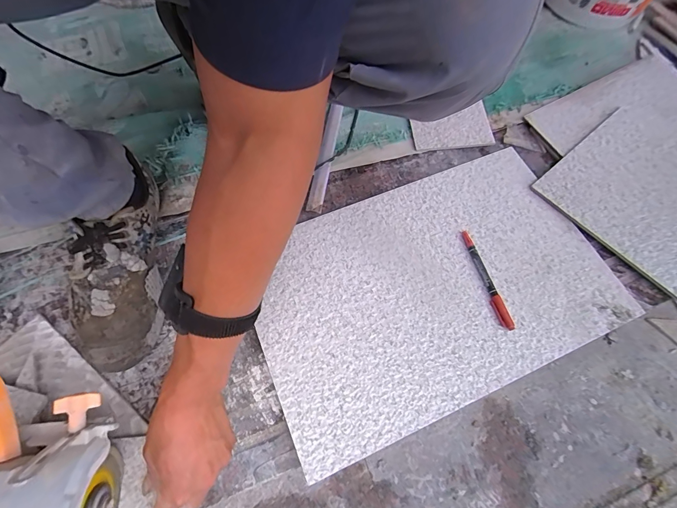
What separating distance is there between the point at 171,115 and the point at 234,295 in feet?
1.500

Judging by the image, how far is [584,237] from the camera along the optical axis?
50.7 centimetres

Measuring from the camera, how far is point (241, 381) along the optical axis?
408mm

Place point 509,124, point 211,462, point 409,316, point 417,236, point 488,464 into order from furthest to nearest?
1. point 509,124
2. point 488,464
3. point 417,236
4. point 409,316
5. point 211,462

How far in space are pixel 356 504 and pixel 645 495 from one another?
46.4cm

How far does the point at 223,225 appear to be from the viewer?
228mm

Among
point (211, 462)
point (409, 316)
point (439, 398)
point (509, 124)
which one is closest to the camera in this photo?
point (211, 462)

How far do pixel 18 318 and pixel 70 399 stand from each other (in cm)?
21.9

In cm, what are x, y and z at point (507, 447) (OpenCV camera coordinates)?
(28.6, 32.8, 56.7)

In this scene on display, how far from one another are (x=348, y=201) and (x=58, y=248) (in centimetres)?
42.3

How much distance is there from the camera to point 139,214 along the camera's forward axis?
415 millimetres

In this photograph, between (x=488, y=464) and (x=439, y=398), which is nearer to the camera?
(x=439, y=398)

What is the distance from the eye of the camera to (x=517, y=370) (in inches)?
16.25

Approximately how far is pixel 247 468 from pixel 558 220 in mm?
552

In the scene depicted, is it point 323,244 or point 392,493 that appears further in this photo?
point 392,493

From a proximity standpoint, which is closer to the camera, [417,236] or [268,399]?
[268,399]

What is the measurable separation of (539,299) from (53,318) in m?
0.644

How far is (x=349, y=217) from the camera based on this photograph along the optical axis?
1.636 ft

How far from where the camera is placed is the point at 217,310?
260mm

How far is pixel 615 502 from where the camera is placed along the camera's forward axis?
0.536 m

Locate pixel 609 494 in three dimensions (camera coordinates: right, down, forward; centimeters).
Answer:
(43.8, 38.9, 54.2)

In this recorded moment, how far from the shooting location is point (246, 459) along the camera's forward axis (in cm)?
37.6

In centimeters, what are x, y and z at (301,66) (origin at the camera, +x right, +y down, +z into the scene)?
(-2.0, -10.0, 18.0)
